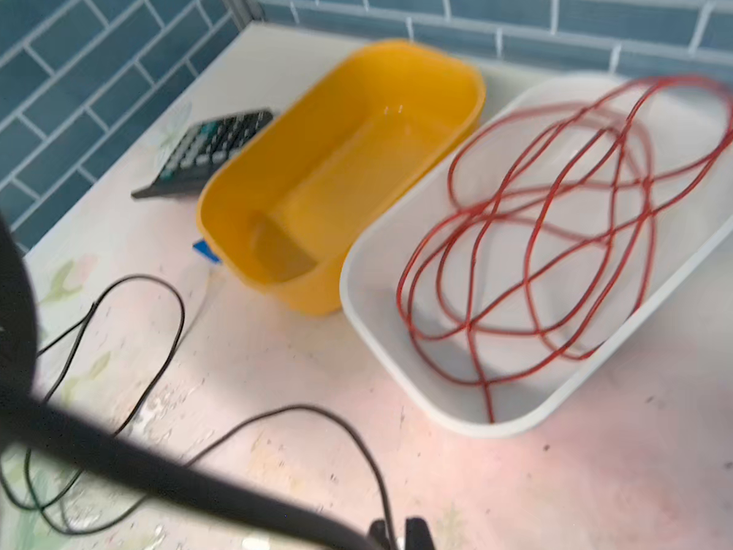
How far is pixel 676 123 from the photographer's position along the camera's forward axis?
0.850 ft

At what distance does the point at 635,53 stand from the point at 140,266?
53.3 centimetres

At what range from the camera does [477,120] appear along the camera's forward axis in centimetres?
31.9

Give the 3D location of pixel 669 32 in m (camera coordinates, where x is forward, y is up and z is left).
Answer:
(0.354, 0.194, -0.261)

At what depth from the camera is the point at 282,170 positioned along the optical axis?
16.48 inches

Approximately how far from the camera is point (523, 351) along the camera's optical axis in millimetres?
275

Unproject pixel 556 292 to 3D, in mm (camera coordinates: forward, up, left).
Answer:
(288, -13, -137)

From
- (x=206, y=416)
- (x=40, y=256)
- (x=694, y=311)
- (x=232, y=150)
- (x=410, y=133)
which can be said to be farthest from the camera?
(x=40, y=256)

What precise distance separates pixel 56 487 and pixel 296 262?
0.27 m

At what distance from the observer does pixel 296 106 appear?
1.312ft

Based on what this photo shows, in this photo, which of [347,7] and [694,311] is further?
[347,7]

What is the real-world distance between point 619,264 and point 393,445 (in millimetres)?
184

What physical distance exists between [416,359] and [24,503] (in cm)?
35.2

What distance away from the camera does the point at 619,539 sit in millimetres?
210

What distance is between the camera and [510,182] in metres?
0.34

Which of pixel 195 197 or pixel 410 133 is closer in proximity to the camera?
pixel 410 133

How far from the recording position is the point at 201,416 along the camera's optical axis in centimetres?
34.1

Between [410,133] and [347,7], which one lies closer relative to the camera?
[410,133]

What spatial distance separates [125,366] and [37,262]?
9.45 inches

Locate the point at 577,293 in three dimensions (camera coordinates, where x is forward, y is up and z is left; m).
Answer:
(0.283, -0.013, -0.149)

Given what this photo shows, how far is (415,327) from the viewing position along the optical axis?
31.3 centimetres

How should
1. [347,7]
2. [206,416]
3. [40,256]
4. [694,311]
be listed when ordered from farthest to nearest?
[347,7] > [40,256] > [206,416] > [694,311]

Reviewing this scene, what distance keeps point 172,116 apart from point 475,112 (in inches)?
18.10
